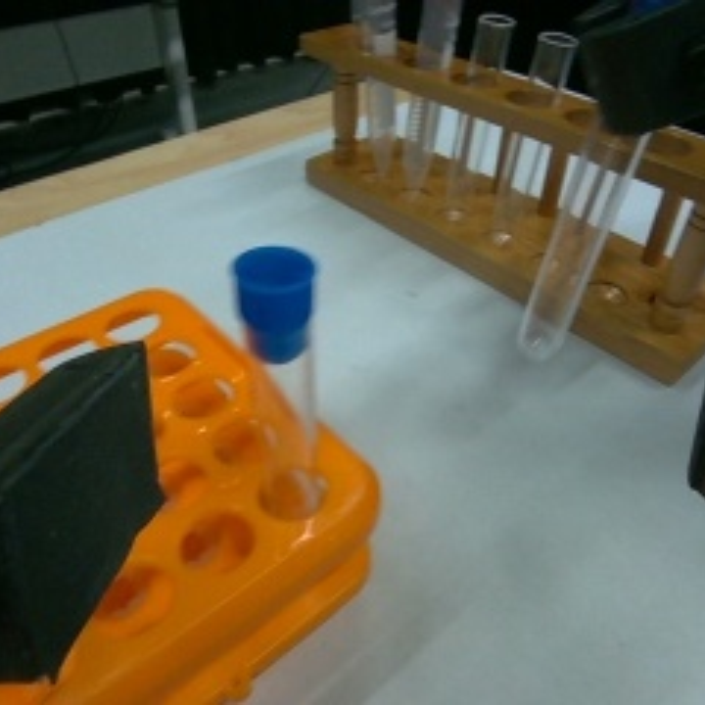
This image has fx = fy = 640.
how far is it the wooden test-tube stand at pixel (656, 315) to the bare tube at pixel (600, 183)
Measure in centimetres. Approx. 13.6 cm.
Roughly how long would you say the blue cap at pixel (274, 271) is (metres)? Approx. 0.023 m.
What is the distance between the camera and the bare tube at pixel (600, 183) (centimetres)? Approx. 15.0 cm.
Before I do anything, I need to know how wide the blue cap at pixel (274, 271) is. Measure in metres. Approx. 0.013 m.
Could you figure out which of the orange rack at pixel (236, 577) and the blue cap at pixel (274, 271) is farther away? The orange rack.
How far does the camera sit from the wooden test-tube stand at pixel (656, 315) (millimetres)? Approx. 266 mm.
